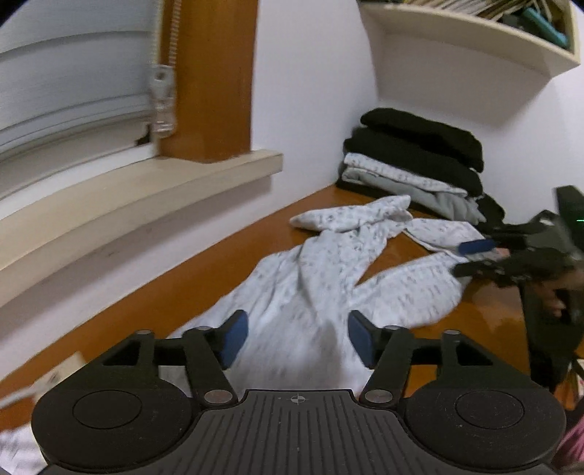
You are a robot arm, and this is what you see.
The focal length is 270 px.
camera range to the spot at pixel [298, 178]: 46.8 centimetres
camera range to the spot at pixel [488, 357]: 6.7 centimetres
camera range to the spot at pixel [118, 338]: 19.9 centimetres
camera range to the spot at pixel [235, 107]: 27.1 centimetres
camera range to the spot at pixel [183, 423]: 4.7 centimetres
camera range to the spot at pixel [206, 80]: 23.2 centimetres
